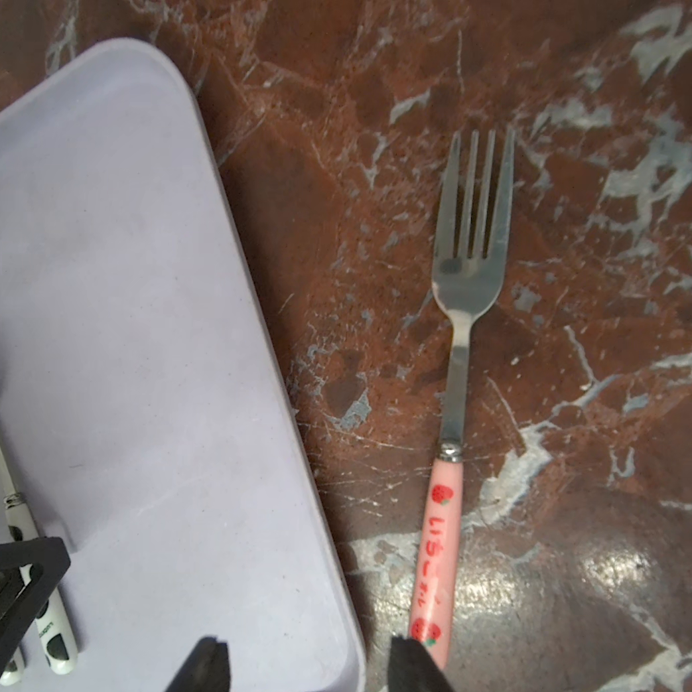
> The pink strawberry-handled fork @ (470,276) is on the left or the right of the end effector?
right
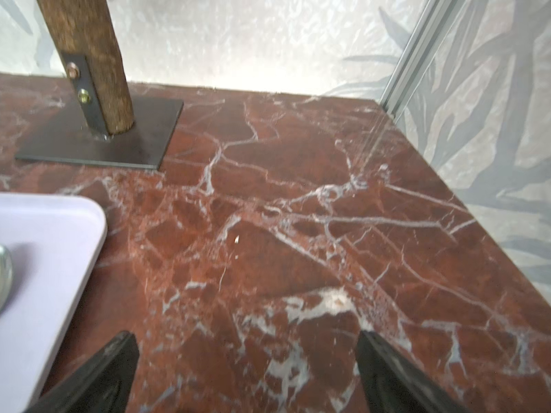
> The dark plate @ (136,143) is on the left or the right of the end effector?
left
